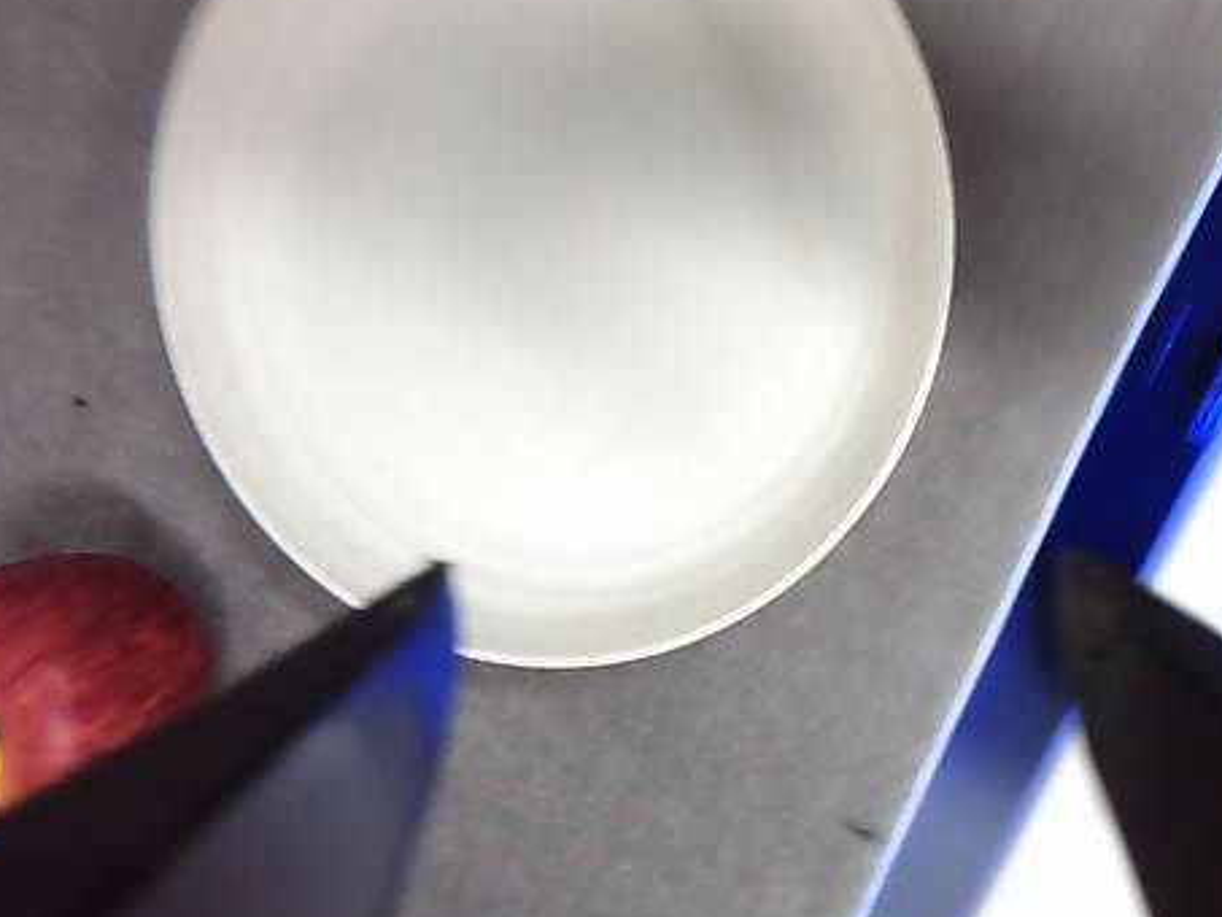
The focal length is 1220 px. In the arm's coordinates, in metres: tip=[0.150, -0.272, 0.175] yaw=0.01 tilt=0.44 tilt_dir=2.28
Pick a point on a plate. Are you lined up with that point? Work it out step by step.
Plate: at (557, 200)
Where the gripper would land: (974, 457)
Offset right in the picture ≈ -0.101 m
Offset up in the picture ≈ 0.063 m
Picture right, in the arm's axes = (cos(yaw), sin(yaw)) = (cos(0.01), sin(0.01)) = (1.000, 0.010)
Picture up, in the arm's axes = (-sin(yaw), cos(yaw)) = (-0.010, 1.000)
Move = offset right * picture right + offset up * picture up = -0.101 * (1.000, 0.010) + 0.063 * (-0.010, 1.000) = (-0.102, 0.062) m
New position = tip + move = (0.150, -0.272) + (-0.102, 0.062) = (0.048, -0.210) m
Distance to move = sqrt((-0.102)^2 + 0.062^2) = 0.119 m
Lined up (within 0.02 m)? 0.119 >= 0.02, so no
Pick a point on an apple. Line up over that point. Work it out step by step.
Apple: at (52, 656)
Where the gripper would land: (974, 457)
Offset right in the picture ≈ -0.210 m
Offset up in the picture ≈ -0.046 m
Picture right, in the arm's axes = (cos(yaw), sin(yaw)) = (cos(0.01), sin(0.01)) = (1.000, 0.010)
Picture up, in the arm's axes = (-sin(yaw), cos(yaw)) = (-0.010, 1.000)
Move = offset right * picture right + offset up * picture up = -0.210 * (1.000, 0.010) + (-0.046) * (-0.010, 1.000) = (-0.210, -0.048) m
New position = tip + move = (0.150, -0.272) + (-0.210, -0.048) = (-0.060, -0.320) m
Distance to move = sqrt((-0.210)^2 + (-0.048)^2) = 0.215 m
Already lined up (within 0.02 m)? 0.215 >= 0.02, so no
